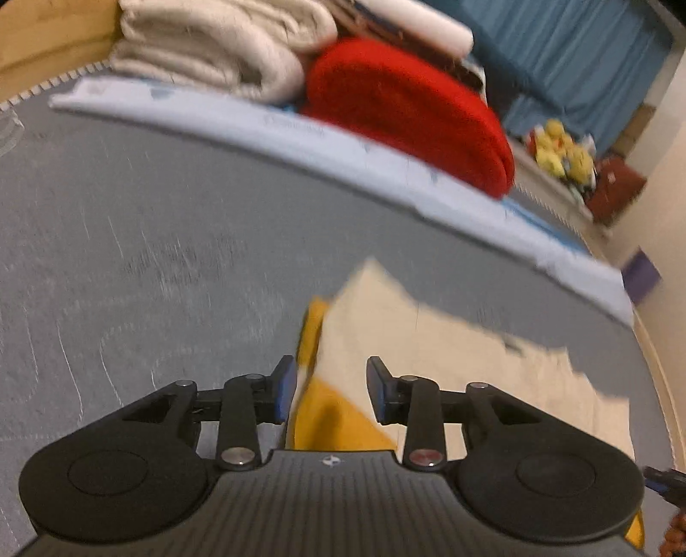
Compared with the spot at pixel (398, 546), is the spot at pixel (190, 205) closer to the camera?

no

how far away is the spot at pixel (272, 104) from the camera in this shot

approx. 0.605 m

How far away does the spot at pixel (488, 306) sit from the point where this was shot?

approx. 0.483 m

